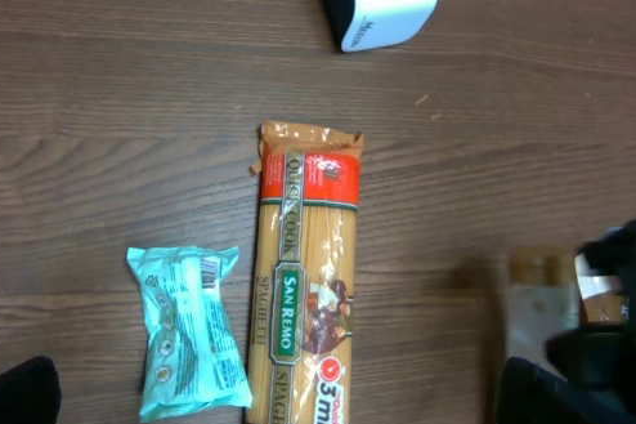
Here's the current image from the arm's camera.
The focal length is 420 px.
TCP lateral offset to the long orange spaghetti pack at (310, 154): Right: 34 mm.
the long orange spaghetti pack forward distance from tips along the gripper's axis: 276 mm.
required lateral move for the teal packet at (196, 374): Left.
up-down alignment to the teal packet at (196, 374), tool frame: Down: 156 mm.
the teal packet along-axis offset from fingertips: 159 mm.
